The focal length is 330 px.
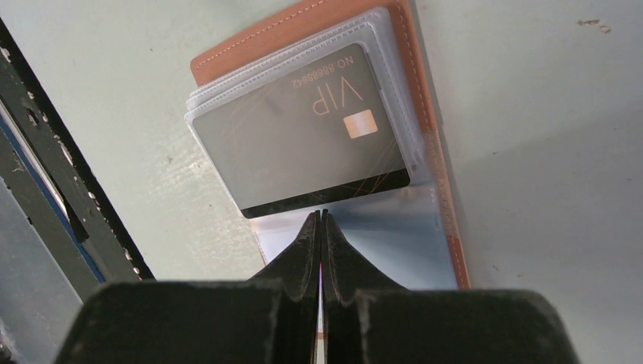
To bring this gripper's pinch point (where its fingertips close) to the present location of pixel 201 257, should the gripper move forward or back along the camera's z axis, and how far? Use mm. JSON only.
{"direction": "forward", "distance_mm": 66}

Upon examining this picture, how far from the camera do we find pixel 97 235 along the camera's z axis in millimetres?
265

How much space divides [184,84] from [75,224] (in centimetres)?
19.5

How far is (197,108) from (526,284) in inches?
6.10

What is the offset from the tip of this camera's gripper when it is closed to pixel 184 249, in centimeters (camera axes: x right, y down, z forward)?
(-9.3, 2.9, 7.2)

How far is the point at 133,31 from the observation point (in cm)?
17.0

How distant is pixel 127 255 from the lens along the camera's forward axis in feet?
0.841

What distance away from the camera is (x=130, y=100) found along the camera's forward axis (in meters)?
0.190

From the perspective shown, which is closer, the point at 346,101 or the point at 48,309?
the point at 346,101

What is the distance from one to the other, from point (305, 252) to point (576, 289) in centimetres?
10.3

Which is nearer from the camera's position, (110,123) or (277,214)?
(277,214)

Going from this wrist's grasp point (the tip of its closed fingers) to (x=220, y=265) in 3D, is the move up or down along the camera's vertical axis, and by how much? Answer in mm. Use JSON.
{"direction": "down", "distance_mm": 36}

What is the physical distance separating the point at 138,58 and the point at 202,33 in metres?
0.049

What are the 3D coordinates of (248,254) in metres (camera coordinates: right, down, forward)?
(-0.045, 0.043, 0.194)

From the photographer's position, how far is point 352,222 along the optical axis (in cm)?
14.1

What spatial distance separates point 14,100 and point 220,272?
0.681ft

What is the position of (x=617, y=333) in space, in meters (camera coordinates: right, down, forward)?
(0.108, 0.055, 0.119)

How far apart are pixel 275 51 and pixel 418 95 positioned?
0.191 ft

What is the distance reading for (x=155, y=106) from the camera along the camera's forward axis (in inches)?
7.19

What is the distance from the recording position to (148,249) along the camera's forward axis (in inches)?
9.51

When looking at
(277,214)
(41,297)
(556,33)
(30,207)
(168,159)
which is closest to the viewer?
(556,33)

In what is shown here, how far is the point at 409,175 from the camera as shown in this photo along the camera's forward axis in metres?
0.120

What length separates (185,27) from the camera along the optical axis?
0.506 feet

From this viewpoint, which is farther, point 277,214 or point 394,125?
point 277,214

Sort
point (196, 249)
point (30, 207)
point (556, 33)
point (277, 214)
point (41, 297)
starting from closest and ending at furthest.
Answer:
point (556, 33) → point (277, 214) → point (196, 249) → point (30, 207) → point (41, 297)

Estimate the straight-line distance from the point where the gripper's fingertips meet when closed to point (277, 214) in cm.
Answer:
2.1

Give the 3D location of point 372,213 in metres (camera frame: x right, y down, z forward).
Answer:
(0.020, 0.013, 0.134)
